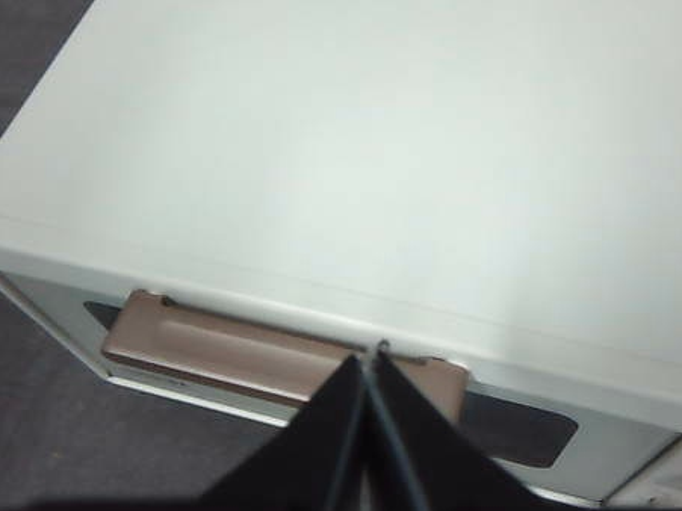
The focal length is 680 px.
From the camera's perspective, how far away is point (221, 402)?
420mm

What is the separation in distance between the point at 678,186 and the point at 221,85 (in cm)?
19.0

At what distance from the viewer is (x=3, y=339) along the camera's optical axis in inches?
18.54

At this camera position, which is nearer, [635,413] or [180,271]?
[635,413]

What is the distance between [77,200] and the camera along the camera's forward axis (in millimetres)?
274

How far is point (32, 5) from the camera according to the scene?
0.63 meters

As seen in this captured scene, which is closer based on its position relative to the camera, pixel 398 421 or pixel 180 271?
pixel 398 421

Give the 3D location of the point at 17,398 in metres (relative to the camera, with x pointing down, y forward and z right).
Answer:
(0.091, 0.450, -0.206)

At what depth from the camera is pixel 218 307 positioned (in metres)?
0.26

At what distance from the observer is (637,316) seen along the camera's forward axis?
0.749ft

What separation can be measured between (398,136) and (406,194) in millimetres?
28

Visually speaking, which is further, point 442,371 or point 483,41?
point 483,41

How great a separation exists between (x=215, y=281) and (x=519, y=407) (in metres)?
0.13

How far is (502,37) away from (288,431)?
0.805 feet

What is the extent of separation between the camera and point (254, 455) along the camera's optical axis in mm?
91

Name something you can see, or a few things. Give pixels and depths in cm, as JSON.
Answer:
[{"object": "beige bar handle", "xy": [271, 362], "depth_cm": 24.7}]

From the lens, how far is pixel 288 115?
0.28 m

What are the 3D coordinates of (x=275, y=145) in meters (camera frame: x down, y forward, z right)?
(-0.045, 0.278, -0.026)
